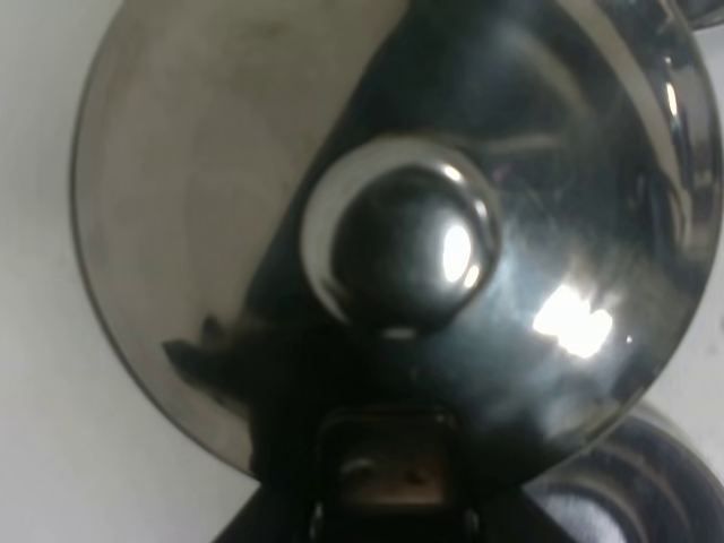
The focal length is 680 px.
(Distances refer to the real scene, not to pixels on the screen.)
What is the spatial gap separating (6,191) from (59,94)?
0.035m

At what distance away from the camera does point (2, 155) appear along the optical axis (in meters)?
0.217

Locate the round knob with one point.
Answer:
(402, 236)

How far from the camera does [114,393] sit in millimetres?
213

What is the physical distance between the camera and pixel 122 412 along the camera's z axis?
0.213 meters

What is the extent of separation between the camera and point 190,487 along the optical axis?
211mm

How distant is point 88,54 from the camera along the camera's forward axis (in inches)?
8.31

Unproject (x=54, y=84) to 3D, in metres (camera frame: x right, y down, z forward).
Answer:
(-0.096, -0.059, 0.214)

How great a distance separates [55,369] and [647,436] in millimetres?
176

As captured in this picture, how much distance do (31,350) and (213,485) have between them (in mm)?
72

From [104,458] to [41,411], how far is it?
0.025 m

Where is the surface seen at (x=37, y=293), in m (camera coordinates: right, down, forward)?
(-0.103, 0.005, 0.216)

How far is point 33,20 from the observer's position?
214 mm

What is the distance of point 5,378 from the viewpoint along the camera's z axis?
8.61 inches

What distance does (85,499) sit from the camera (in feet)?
0.710
